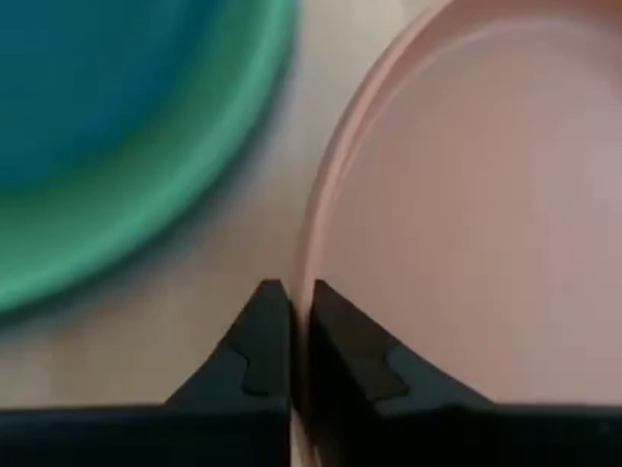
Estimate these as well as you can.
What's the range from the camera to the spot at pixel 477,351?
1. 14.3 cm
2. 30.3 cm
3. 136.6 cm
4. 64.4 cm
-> 1. 14.3 cm
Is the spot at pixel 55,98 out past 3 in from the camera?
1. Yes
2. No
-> 1. Yes
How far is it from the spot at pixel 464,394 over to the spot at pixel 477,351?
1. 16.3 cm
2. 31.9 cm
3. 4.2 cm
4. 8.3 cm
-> 4. 8.3 cm
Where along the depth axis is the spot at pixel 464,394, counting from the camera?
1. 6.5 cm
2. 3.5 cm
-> 1. 6.5 cm
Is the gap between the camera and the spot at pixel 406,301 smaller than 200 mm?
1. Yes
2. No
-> 1. Yes
